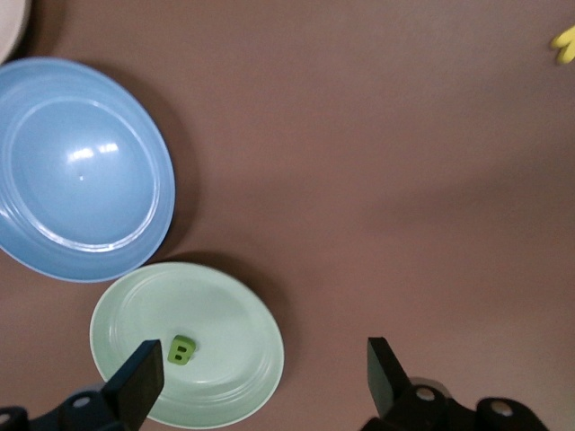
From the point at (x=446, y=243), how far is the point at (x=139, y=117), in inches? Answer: 11.8 inches
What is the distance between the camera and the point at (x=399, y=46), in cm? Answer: 28.2 centimetres
